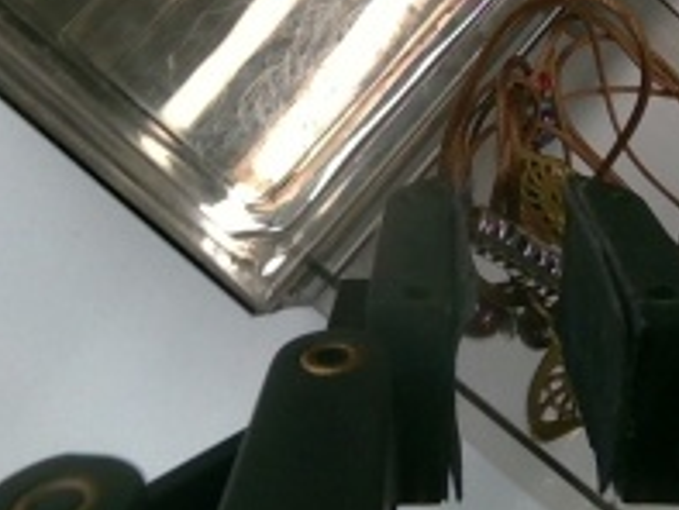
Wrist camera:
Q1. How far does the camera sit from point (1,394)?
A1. 20.5cm

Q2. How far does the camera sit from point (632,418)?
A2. 7.5cm

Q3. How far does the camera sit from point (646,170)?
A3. 20.6cm

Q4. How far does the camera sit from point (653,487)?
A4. 7.9cm

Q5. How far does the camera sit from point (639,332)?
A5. 7.1cm

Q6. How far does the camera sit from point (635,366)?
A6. 7.3cm

